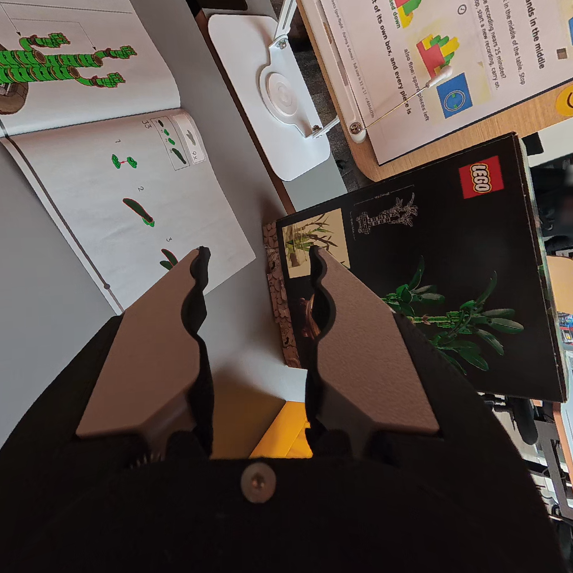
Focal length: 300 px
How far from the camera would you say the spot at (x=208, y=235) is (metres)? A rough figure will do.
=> 0.33
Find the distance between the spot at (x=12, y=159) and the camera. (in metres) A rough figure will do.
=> 0.21
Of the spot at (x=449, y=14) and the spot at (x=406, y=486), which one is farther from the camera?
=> spot at (x=449, y=14)
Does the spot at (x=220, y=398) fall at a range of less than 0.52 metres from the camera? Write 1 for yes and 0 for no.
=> 1
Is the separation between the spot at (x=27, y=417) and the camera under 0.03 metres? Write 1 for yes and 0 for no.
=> 0
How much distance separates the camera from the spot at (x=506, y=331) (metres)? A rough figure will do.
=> 0.24
